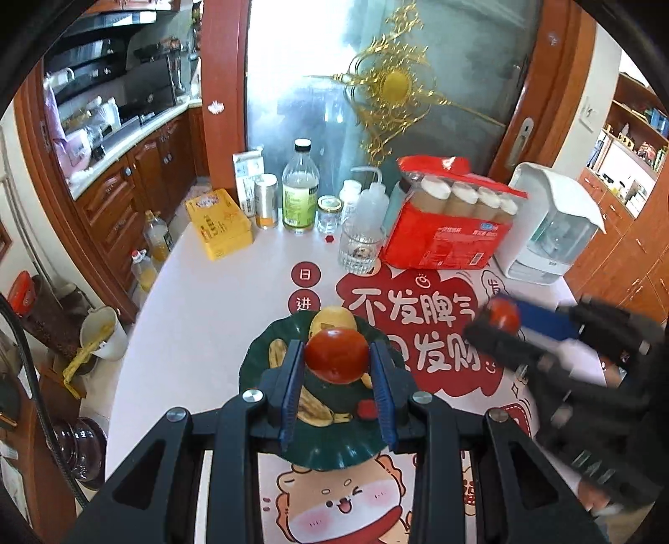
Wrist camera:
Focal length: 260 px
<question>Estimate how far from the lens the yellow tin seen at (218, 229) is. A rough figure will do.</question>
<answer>Roughly 0.47 m.</answer>
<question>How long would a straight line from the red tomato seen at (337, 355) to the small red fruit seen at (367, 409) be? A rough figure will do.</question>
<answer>Roughly 0.25 m.</answer>
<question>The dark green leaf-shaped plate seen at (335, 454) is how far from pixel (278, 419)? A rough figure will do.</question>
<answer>Roughly 0.28 m.</answer>
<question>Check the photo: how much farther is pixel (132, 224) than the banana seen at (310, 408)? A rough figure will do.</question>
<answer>Roughly 0.79 m.</answer>
